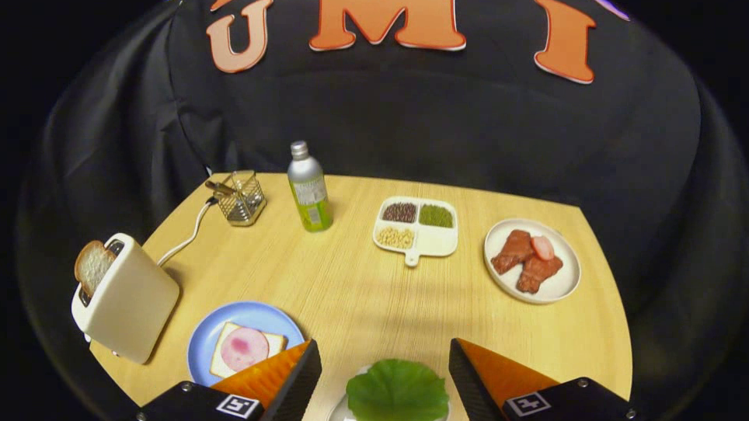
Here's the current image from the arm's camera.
Q1. In camera depth, does carrying the white divided dish at (x=437, y=238) to the bread slice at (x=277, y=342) take it farther from the lens or closer to the lens?
A1. Closer

Q2. Measured from the camera's view, what's the offset of the white divided dish at (x=437, y=238) from the small bottle at (x=305, y=175) in left/right, up/down and forward/back? In cm, please.
A2. Right 23.0 cm, then down 12.2 cm, then forward 7.2 cm

Q3. Would the blue plate at (x=253, y=314) have to shift to the right or to the left to be centred horizontally in the shot?
A3. Right

Q4. If the robot picked up the blue plate at (x=253, y=314) and carried it over to the white divided dish at (x=437, y=238), would it move up or down in the image?
A4. Up

Q5. On screen, relative to the bread slice, is the white divided dish at (x=437, y=238) up or down?
A5. Up

Q6. Is the width of the white divided dish at (x=437, y=238) over 20 cm? (Y/N)
A6. N

Q7. The bread slice is fixed in place; which horizontal direction should the white divided dish at (x=437, y=238) be shifted to reach it?
A7. Left

